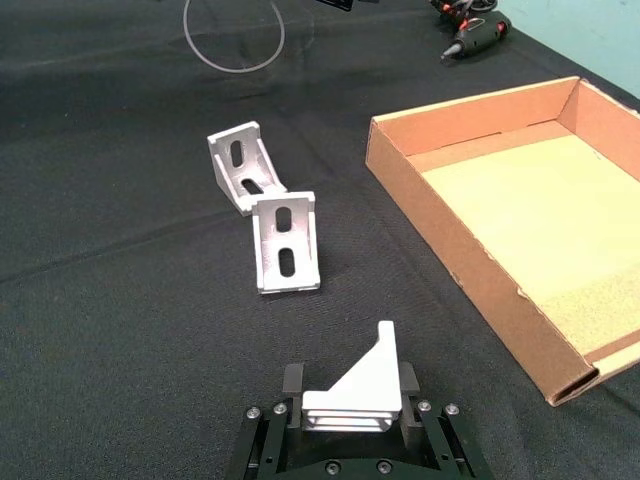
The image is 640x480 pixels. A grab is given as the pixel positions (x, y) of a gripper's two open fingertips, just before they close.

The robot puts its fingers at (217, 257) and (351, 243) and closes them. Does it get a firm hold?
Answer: Yes

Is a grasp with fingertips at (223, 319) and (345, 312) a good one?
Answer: No

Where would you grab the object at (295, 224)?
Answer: [[236, 258], [334, 249]]

